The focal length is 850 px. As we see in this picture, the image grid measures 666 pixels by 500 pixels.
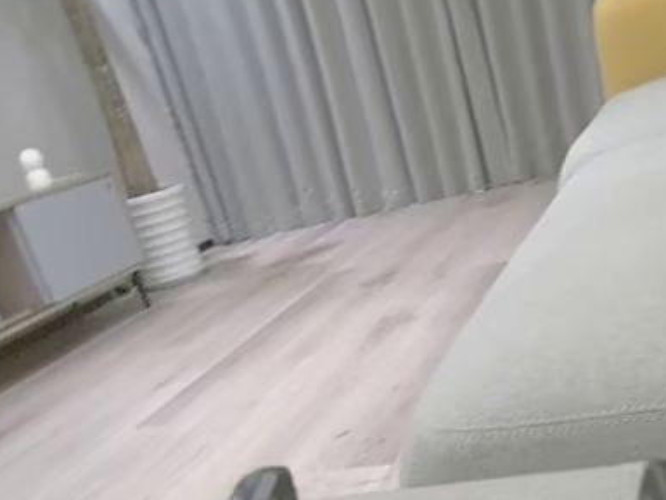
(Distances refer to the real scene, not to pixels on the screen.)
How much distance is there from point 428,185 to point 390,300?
61.03 inches

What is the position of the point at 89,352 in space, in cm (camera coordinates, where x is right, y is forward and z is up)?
(-76.0, 280.6, -33.0)

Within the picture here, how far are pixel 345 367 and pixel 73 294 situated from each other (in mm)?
1312

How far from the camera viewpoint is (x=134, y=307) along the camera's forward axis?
331.1 centimetres

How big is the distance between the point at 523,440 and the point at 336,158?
3.44 metres

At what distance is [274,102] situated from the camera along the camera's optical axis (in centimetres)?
402.0

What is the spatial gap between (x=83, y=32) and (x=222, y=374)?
6.139 ft

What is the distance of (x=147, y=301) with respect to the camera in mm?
3307

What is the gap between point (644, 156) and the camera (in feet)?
4.24

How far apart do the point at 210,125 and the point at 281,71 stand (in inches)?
16.87

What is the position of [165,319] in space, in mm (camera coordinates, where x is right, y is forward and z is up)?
(-555, 2976, -240)

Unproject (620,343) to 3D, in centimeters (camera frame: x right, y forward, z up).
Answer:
(20.8, 60.0, -6.5)

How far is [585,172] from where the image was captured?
1388 millimetres

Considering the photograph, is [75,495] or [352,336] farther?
[352,336]

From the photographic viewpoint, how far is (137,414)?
2.00 m

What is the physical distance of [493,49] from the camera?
11.873 ft

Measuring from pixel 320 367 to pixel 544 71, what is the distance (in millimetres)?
2082

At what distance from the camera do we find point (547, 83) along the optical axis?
356.6cm

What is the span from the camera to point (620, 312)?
64.6cm
